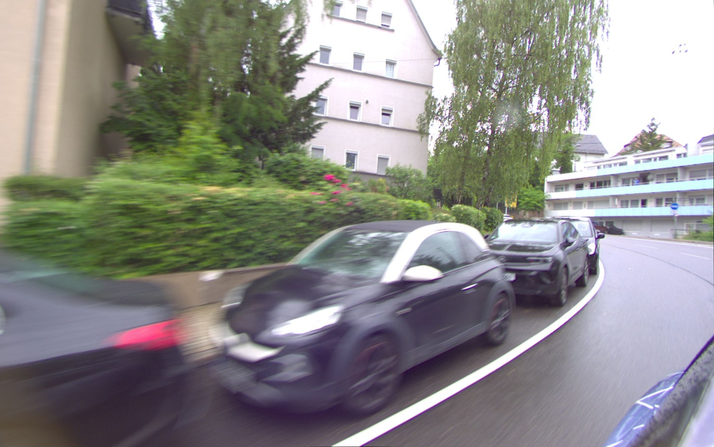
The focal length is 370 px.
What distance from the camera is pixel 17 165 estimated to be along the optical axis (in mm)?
8474

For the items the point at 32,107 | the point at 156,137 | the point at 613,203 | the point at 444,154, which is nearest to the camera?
the point at 32,107

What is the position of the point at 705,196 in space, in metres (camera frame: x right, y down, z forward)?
(40.17, -2.47, 41.98)

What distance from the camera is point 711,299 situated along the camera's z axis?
23.6 ft

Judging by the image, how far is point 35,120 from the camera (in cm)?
853

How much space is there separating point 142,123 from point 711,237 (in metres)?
37.5

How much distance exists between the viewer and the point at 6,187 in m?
6.10

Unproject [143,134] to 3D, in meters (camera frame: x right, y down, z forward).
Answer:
(-6.47, -2.53, 11.46)

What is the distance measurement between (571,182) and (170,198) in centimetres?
6382

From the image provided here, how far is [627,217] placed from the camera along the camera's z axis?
49187 millimetres

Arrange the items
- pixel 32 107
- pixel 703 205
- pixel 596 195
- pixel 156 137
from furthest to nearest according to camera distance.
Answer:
pixel 596 195, pixel 703 205, pixel 156 137, pixel 32 107

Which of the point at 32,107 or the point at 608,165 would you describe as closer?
the point at 32,107

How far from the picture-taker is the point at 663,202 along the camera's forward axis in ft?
150

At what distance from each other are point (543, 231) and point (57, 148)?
12.0 m

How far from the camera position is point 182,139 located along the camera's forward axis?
7.65 metres

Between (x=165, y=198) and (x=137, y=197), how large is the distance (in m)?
0.36

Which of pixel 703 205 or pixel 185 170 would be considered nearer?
pixel 185 170

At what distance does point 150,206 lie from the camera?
5109 mm

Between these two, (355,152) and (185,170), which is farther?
(355,152)

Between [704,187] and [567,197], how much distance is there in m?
17.3

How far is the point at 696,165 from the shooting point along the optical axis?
4257cm

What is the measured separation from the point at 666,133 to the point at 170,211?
83.2 m

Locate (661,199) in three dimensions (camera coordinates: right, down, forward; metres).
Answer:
(38.38, -2.36, 45.90)
